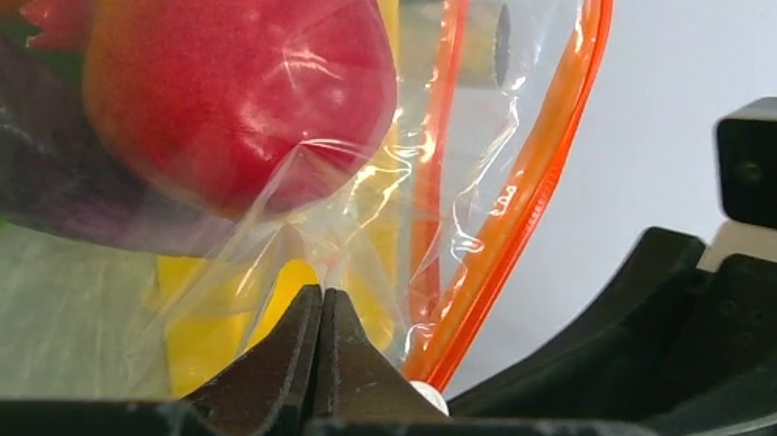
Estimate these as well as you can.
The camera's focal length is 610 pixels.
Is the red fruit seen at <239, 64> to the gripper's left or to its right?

Left.

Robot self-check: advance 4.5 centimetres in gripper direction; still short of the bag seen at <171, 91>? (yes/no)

No.

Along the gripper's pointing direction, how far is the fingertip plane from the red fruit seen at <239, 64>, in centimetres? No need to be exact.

3 centimetres.

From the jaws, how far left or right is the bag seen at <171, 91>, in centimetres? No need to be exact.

3 centimetres to the left.

